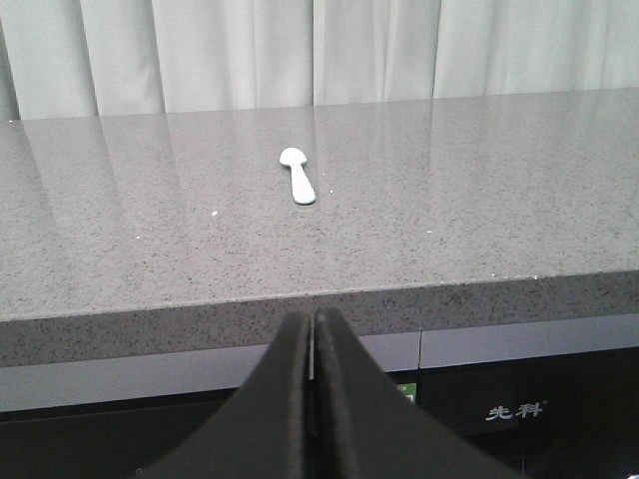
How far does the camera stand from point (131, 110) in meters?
0.91

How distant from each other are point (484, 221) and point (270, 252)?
19.5 cm

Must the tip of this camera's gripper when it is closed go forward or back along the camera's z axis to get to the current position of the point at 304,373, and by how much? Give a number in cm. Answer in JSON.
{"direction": "back", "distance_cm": 3.1}

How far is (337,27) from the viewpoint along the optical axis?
88.5 centimetres

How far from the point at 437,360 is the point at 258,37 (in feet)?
2.23

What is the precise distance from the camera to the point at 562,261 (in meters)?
0.37

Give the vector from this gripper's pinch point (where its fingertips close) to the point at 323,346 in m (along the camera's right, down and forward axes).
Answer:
(0.003, -0.004, -0.021)

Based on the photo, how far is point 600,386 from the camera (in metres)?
0.43

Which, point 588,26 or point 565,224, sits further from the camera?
point 588,26

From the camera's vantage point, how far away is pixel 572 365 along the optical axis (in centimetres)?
41.5

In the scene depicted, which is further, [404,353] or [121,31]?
[121,31]

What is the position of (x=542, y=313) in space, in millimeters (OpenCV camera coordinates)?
(174, 71, 372)

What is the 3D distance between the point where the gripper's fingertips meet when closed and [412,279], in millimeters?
250

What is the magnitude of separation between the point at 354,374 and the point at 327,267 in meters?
0.29

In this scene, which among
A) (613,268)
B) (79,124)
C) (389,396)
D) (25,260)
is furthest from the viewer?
(79,124)

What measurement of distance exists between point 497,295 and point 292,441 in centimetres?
32.6

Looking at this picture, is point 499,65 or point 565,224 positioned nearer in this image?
point 565,224

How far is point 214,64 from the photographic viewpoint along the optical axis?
0.90 m

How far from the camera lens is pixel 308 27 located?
887mm

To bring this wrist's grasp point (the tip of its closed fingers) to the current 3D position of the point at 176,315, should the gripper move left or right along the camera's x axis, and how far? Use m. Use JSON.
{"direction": "left", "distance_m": 0.092}

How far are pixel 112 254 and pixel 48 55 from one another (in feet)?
2.04

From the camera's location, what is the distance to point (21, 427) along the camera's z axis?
37.9 cm

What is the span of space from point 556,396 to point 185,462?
0.45 m

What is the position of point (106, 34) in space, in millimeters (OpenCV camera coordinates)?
(-346, -316, 854)

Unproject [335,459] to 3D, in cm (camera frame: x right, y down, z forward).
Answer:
(0.4, 3.6, 7.5)

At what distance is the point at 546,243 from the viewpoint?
1.313 ft

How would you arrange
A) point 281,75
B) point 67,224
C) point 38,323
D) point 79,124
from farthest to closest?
point 281,75 > point 79,124 > point 67,224 > point 38,323
